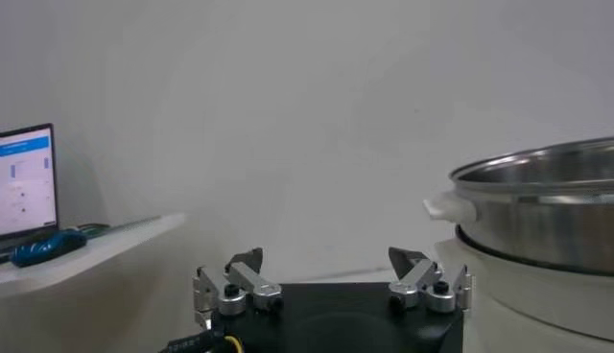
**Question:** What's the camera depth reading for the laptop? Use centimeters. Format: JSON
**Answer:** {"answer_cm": 69.5}

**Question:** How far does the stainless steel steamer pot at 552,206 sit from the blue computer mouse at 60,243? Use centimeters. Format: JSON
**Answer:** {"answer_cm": 57.2}

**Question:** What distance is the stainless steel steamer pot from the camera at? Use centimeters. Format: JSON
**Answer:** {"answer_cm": 25.1}

